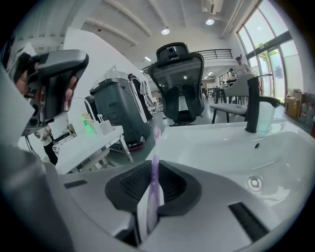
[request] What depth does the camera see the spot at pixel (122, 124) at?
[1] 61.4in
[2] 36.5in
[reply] 2
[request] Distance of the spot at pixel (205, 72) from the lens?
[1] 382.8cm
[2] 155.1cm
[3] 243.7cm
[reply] 1
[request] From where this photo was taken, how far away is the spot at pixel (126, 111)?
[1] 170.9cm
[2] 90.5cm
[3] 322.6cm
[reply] 2
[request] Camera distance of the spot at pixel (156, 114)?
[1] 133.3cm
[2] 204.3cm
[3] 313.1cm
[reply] 3
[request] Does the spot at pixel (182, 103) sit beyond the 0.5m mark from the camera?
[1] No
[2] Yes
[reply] 2
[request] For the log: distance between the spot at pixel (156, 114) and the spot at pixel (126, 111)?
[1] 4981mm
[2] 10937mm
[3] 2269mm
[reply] 3
